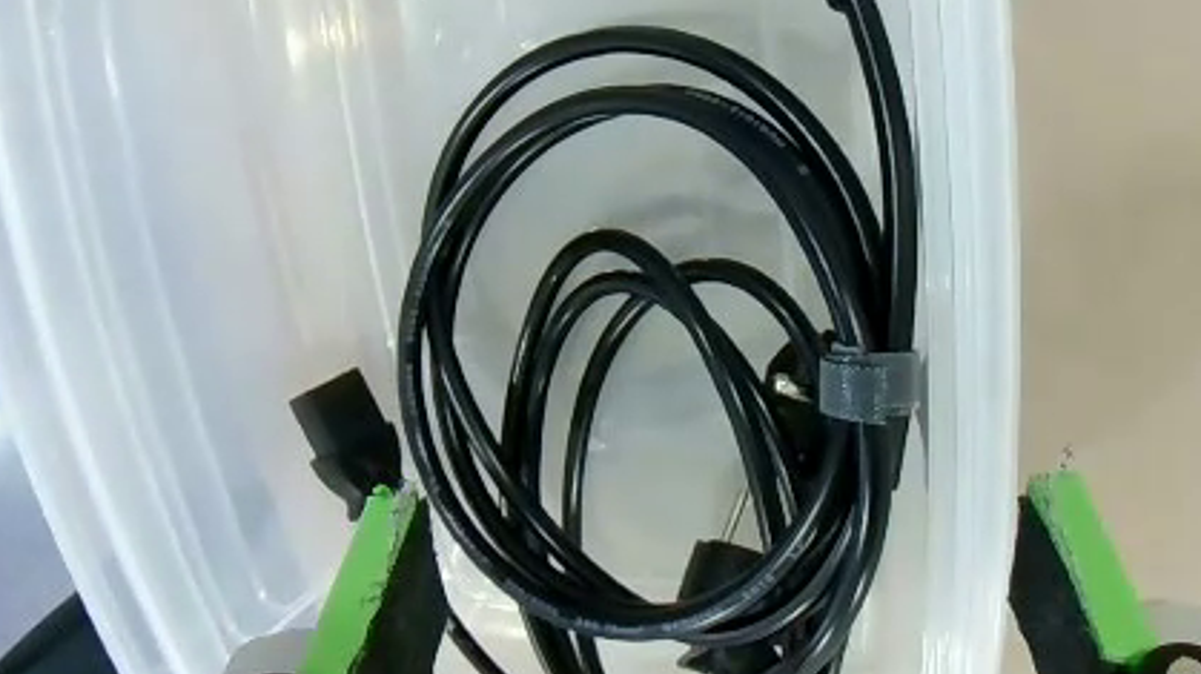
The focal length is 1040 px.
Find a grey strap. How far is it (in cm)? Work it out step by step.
Position in the image: (867, 388)
Edge pixels: (866, 423), (872, 354)
Size in the image = √((872 − 866)² + (423 − 354)²) = 69 px
Physical size ≈ 1.2 cm
Distance = focal length × physical size / size in the image = 1040 × 1.2 / 69 = 18.1 cm
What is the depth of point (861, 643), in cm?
31.9
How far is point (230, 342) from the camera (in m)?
0.267
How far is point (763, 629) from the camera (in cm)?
21.0
